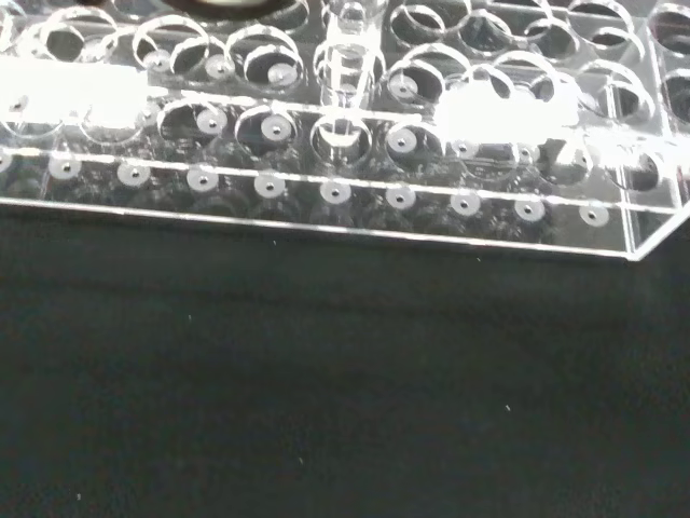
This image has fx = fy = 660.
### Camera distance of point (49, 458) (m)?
0.198 m.

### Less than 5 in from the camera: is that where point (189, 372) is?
No.

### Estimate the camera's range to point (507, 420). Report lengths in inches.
8.5 in.

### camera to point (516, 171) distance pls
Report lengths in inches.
9.5 in.

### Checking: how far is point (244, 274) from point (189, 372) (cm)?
3.8 cm.

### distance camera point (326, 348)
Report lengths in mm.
220 mm.

